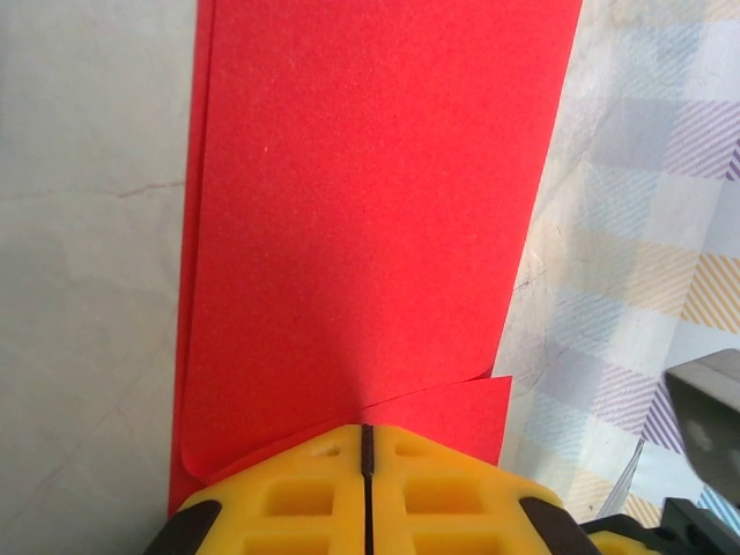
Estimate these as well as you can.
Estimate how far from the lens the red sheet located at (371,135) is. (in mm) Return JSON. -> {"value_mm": 73}
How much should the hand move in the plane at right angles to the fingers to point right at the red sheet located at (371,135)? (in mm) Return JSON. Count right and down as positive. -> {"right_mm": 1, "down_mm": -61}
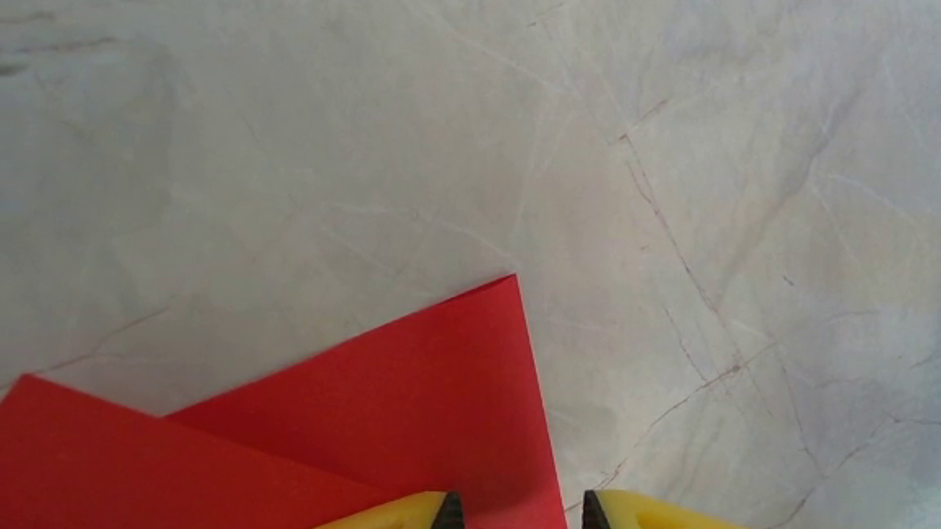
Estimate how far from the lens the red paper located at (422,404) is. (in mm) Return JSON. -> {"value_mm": 86}
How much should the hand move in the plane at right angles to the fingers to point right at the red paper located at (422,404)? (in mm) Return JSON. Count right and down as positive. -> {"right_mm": -13, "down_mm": -20}
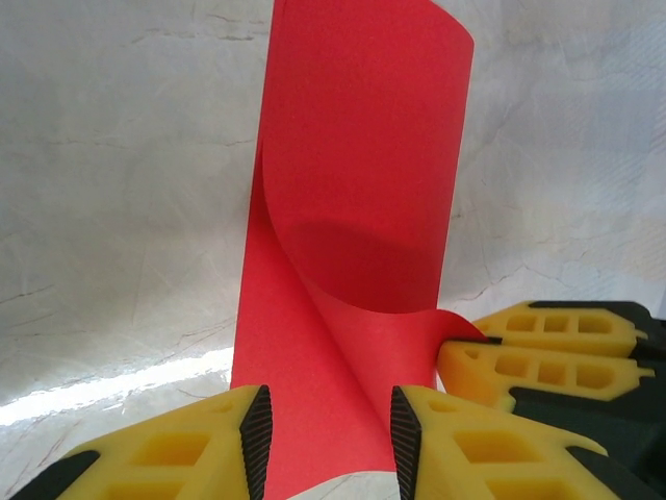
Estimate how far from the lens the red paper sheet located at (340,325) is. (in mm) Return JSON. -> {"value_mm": 144}
